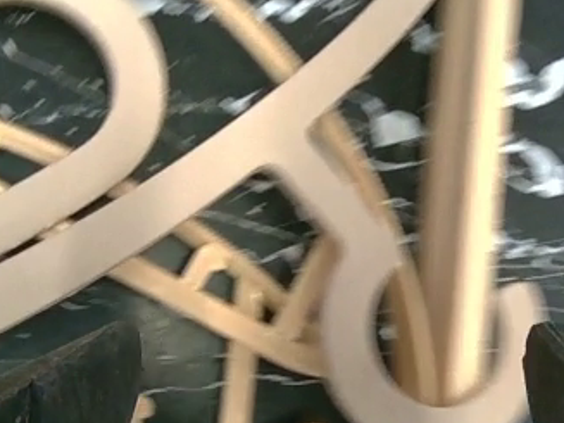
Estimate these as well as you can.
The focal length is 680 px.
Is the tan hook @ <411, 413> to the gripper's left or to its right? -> right
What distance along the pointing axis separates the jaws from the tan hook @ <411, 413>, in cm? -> 1.4
